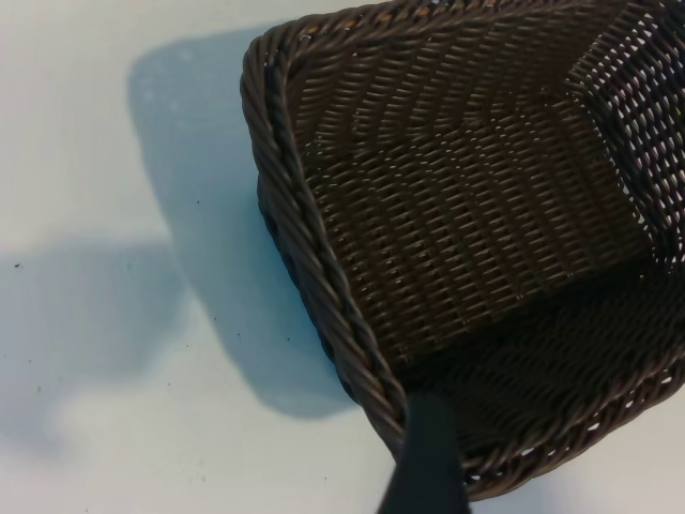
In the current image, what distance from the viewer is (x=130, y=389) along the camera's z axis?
0.976 feet

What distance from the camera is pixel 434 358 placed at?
334mm

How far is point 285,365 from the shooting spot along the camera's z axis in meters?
0.33

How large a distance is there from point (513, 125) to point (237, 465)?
286 millimetres

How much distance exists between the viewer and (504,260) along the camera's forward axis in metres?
0.36

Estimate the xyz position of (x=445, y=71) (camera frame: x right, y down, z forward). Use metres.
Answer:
(0.057, -0.101, 0.331)

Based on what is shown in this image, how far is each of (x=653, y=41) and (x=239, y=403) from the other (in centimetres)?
34.6

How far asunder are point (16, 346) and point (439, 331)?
9.10 inches

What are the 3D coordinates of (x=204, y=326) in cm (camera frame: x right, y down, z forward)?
(-8.3, 4.9, 31.9)

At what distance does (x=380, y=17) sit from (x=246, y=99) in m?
0.08

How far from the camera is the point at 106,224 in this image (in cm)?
31.4

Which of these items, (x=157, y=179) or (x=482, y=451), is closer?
(x=482, y=451)

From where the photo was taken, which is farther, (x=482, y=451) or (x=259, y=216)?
(x=259, y=216)

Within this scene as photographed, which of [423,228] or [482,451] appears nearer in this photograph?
[482,451]

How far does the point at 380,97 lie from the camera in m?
0.33

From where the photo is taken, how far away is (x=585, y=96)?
408 millimetres

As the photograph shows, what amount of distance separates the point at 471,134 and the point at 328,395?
0.20 metres

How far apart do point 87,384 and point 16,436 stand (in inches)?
1.49

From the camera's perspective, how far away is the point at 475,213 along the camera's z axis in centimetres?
36.9

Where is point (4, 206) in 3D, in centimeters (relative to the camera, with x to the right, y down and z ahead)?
(-18.4, -1.9, 29.7)

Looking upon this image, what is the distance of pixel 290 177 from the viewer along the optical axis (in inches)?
9.50
